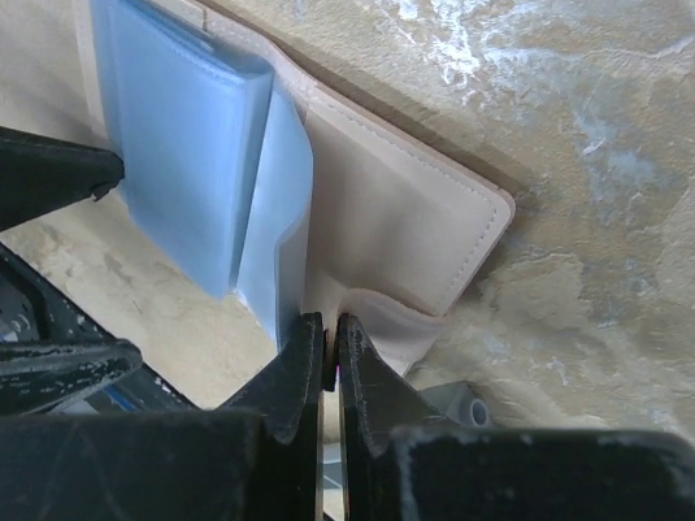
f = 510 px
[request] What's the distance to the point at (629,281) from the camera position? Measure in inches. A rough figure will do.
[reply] About 5 inches.
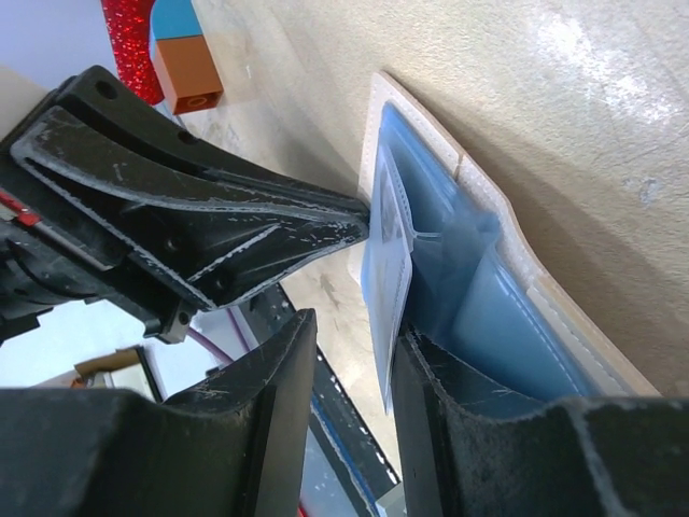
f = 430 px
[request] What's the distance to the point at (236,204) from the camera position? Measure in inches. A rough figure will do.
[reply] About 6 inches.
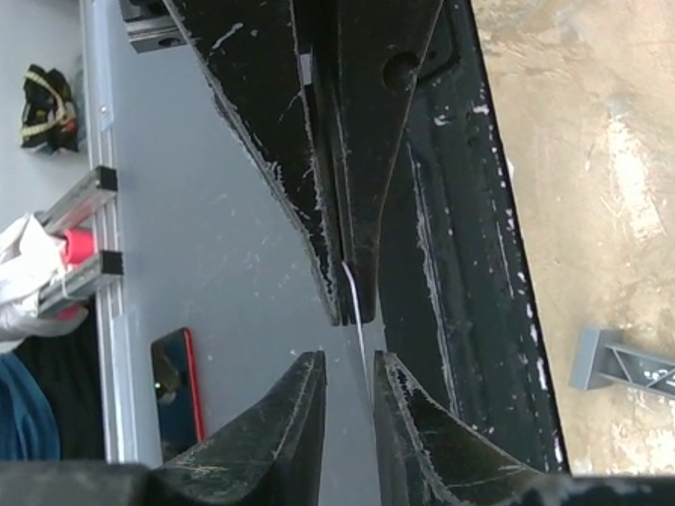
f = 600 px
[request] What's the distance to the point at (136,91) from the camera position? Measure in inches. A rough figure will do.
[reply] About 28 inches.
